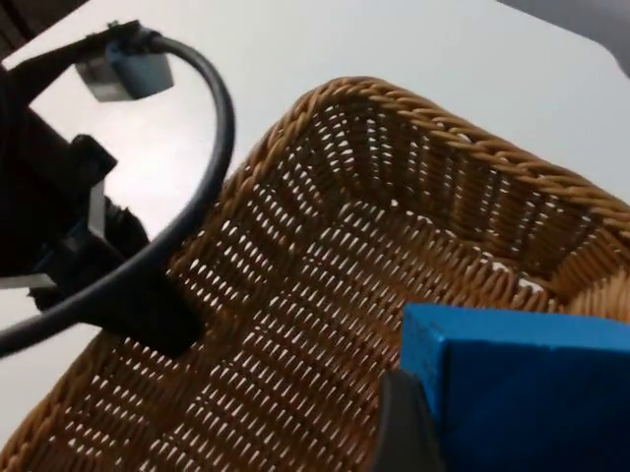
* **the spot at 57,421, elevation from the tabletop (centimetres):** 11.6
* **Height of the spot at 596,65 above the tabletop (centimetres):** 0.0
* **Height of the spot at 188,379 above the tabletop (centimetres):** 7.1
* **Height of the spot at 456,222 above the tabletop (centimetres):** 6.9
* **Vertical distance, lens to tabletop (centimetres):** 39.4
